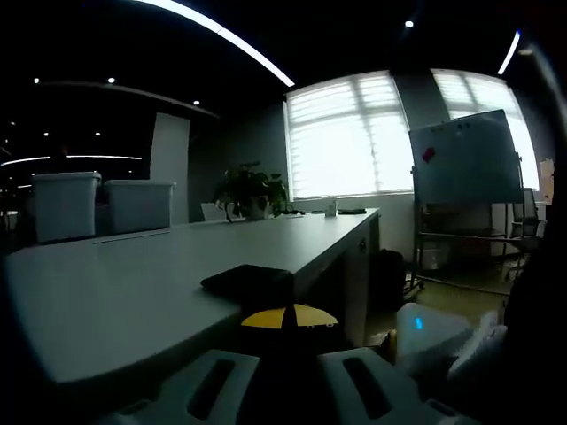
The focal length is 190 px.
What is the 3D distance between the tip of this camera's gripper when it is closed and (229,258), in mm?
105

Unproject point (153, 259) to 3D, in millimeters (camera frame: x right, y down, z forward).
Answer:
(-186, 61, 203)

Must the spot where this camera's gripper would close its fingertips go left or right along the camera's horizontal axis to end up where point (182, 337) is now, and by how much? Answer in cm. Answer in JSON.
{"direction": "left", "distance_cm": 4.5}

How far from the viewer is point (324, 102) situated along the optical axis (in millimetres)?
2381

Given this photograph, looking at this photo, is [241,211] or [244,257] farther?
[241,211]

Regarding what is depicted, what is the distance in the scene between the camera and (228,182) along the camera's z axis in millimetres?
962

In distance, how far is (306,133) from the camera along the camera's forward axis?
8.418 feet

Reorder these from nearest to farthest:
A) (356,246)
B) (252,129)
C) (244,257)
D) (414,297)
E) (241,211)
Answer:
1. (244,257)
2. (356,246)
3. (241,211)
4. (414,297)
5. (252,129)

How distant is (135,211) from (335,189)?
222.9cm

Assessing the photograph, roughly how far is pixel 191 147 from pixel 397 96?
406.8 centimetres

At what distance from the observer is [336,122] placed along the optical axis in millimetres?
2321

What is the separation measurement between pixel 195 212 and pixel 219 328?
408.2 cm

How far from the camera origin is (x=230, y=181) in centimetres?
96.3

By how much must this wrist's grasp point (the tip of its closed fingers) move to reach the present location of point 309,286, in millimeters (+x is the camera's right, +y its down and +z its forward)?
(22, 17, 44)

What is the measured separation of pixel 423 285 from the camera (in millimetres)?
1347

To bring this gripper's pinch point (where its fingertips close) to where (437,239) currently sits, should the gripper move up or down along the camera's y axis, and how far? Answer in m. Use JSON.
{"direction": "down", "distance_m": 0.143}

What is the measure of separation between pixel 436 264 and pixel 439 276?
0.533 feet

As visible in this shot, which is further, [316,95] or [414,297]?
[316,95]

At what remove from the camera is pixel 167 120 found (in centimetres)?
245.1

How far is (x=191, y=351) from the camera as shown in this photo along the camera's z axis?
6.0 centimetres

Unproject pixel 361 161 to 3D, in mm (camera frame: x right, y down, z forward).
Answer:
(927, -693, 2204)

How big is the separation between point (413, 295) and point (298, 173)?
2.156 metres

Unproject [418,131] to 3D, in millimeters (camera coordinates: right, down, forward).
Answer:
(1002, -649, 1075)

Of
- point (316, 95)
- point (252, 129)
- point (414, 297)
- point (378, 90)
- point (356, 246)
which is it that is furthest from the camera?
point (252, 129)

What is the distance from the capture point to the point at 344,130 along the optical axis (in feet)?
7.474

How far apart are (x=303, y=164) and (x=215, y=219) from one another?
1.599 meters
